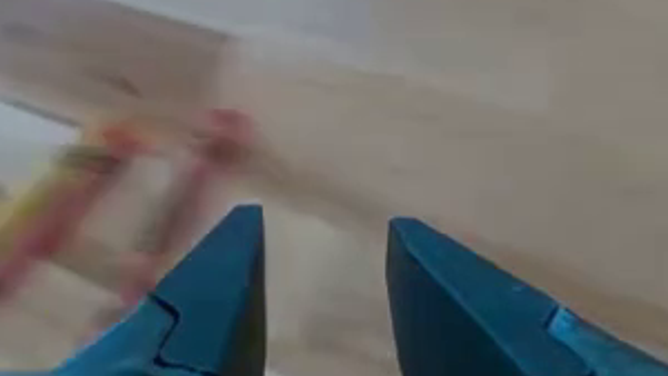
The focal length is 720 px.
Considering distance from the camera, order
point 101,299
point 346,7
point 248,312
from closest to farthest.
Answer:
point 248,312 → point 346,7 → point 101,299

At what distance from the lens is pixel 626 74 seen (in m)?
0.18

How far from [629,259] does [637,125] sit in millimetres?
32

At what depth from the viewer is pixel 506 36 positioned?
18.8cm

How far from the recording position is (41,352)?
234mm

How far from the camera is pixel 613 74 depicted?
0.18 metres

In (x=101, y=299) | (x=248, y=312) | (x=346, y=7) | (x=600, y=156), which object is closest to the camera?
(x=248, y=312)

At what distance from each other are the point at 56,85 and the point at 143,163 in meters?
0.04

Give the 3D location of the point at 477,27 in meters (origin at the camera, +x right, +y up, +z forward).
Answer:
(0.037, 0.042, 0.191)

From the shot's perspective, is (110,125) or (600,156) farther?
(110,125)

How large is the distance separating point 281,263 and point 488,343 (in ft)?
0.45

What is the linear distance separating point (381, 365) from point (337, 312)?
0.059 feet

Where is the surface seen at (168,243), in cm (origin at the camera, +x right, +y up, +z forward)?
(-5.1, -1.7, 22.0)

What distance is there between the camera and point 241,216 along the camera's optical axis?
10.3 cm

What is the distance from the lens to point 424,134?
19.5 centimetres

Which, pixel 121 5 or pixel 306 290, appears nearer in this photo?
pixel 306 290

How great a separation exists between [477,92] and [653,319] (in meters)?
0.07

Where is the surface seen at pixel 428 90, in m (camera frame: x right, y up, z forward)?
(0.025, 0.026, 0.195)

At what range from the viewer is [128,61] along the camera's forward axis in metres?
0.23

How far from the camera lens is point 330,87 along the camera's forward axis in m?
0.20

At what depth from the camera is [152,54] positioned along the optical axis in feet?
0.73

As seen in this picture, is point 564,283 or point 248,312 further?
point 564,283

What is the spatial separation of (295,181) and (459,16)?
0.06 meters
